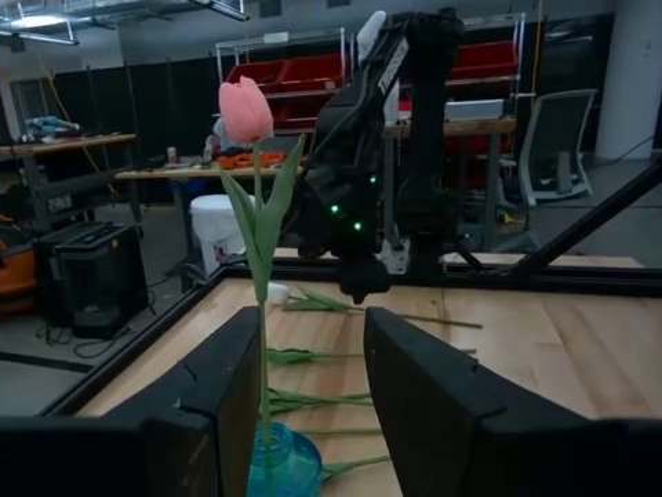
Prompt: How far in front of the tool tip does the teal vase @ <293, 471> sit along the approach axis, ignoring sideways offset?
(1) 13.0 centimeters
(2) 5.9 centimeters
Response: (1) 13.0 centimeters

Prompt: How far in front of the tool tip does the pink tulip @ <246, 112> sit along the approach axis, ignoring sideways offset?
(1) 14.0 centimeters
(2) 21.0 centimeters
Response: (2) 21.0 centimeters

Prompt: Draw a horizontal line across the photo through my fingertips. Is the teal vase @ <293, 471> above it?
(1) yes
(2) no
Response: (2) no

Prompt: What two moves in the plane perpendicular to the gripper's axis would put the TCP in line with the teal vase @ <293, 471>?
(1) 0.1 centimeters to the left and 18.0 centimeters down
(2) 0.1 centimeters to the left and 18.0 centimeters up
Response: (1) 0.1 centimeters to the left and 18.0 centimeters down

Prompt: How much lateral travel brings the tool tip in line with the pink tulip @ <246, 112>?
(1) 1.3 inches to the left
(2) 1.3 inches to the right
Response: (1) 1.3 inches to the left

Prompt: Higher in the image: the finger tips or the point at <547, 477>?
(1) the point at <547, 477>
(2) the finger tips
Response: (2) the finger tips

